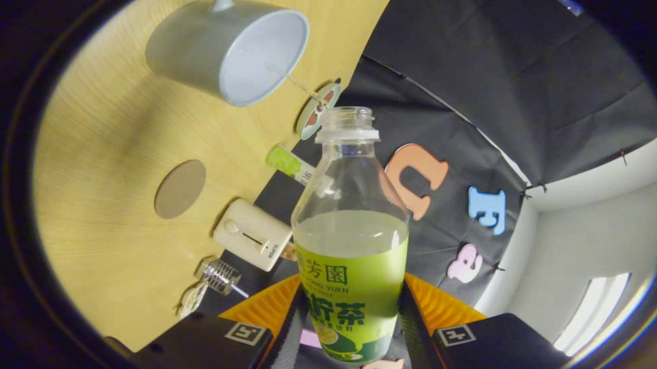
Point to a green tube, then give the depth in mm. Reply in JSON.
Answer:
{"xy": [288, 163], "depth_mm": 533}

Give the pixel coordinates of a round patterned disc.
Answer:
(318, 111)

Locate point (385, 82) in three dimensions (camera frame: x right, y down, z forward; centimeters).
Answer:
(23.5, -51.7, 82.3)

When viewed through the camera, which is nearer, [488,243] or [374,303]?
[374,303]

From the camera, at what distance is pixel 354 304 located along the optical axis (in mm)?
93

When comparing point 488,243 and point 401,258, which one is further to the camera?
point 488,243

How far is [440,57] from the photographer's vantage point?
25.77 inches

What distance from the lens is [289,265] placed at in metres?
0.736

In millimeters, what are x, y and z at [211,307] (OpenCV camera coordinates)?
(-505, 562, 639)

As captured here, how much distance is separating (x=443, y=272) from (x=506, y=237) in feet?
1.933

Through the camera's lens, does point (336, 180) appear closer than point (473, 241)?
Yes

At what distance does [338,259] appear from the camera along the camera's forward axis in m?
0.091

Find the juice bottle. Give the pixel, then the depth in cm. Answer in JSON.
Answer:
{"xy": [350, 245], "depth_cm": 9.0}

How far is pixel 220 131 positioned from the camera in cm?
32.2

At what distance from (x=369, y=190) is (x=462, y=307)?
86mm

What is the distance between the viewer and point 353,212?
0.094m

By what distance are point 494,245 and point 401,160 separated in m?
0.868

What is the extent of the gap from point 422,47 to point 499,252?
1371 mm

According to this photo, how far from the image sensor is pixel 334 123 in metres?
0.104

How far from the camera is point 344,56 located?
1.739 ft

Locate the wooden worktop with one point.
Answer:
(109, 144)
